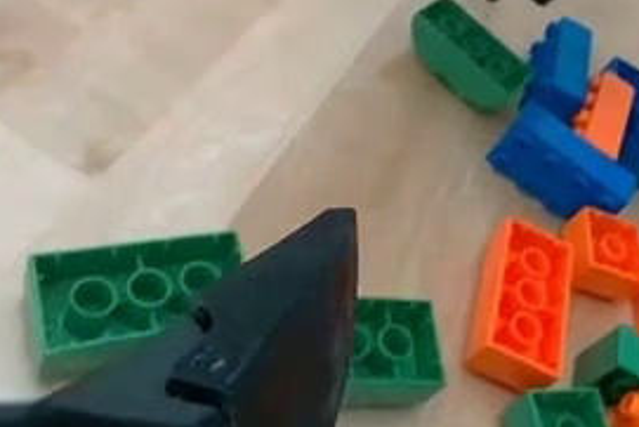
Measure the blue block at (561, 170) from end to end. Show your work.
Physical size ~ 6.2 cm
Edge pixels: (508, 131), (616, 211)
Apparent size = sqrt((616 - 508)**2 + (211 - 131)**2) = 134 px
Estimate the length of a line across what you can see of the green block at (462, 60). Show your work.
Physical size ~ 3.7 cm
Edge pixels: (443, 83), (488, 32)
Apparent size = sqrt((488 - 443)**2 + (83 - 32)**2) = 68 px
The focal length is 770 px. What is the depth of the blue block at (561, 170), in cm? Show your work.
Depth = focal length * physical size / apparent size = 770 * 6.2 / 134 = 35.6 cm
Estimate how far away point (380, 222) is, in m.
0.320
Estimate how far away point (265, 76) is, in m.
0.343
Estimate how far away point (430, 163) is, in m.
0.356
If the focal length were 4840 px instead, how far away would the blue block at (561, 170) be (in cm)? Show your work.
Depth = focal length * physical size / apparent size = 4840 * 6.2 / 134 = 223.9 cm
